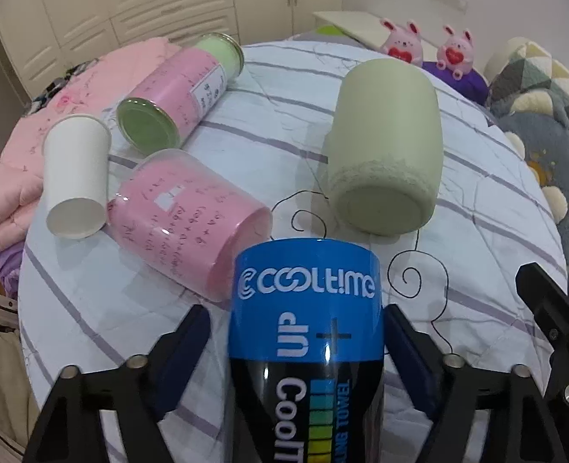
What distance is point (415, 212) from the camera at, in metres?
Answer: Around 0.124m.
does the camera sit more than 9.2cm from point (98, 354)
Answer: Yes.
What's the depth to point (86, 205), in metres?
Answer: Around 0.147m.
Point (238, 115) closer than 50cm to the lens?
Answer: Yes.
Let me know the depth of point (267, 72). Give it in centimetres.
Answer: Around 26.5cm.
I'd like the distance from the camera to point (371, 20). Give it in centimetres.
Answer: Around 107.2cm.
